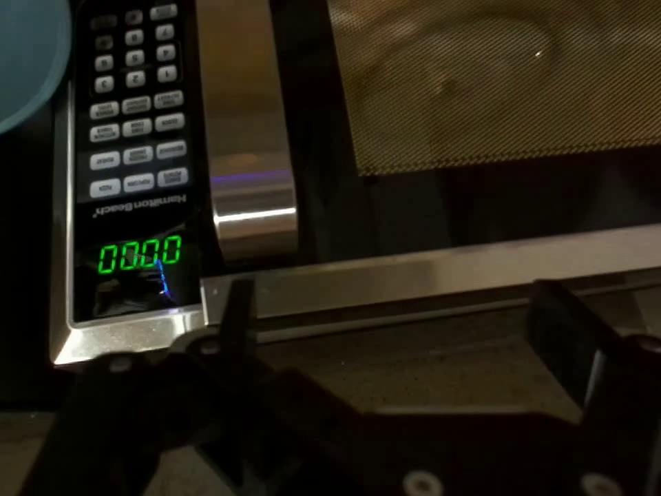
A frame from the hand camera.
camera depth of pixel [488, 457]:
3.4 in
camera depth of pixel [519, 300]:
9.5 in
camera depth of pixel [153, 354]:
9.8 in
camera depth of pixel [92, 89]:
11.3 in
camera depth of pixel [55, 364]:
9.8 in
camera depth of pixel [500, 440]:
3.6 in
